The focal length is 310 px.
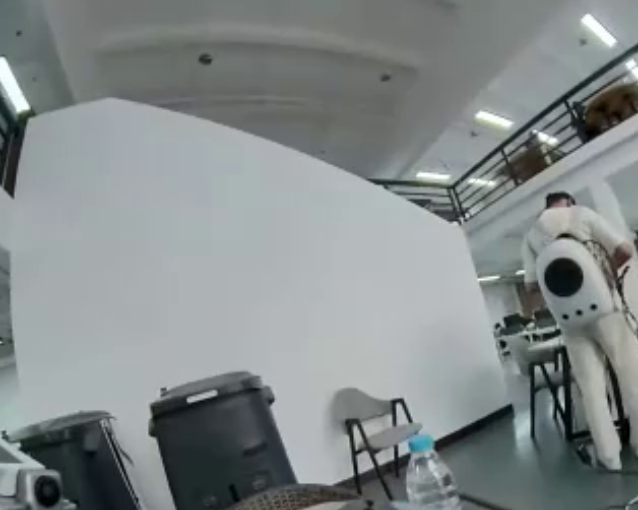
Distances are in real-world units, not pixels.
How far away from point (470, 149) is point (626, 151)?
14.208 ft

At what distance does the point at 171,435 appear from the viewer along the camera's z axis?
1074mm

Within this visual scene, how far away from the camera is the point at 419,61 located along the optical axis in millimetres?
4726

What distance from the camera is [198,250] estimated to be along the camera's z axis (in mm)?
2005

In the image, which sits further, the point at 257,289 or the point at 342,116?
the point at 342,116

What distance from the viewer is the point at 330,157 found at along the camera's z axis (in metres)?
6.76

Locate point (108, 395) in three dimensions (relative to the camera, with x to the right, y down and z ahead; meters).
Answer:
(-1.199, 0.688, 1.466)

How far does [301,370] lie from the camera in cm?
189.6

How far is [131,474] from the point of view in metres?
1.20

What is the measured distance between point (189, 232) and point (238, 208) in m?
0.38

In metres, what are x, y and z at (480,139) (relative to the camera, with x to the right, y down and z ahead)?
(3.385, -2.710, 6.306)

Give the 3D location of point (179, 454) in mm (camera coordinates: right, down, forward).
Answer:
(-604, 762, 1052)

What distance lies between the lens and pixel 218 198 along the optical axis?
221.5 centimetres

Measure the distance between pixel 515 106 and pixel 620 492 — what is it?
21.926 ft

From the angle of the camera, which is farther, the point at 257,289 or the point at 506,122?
the point at 506,122

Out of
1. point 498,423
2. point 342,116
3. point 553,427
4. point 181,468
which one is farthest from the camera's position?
point 342,116

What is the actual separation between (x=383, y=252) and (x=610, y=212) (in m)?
2.85

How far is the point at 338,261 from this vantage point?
7.617ft

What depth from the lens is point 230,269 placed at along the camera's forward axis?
202.6 cm

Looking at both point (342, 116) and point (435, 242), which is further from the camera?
point (342, 116)

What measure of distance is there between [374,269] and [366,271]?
78mm

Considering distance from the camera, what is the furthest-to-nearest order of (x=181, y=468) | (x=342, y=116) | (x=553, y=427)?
1. (x=342, y=116)
2. (x=553, y=427)
3. (x=181, y=468)

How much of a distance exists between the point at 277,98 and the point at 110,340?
480.0cm
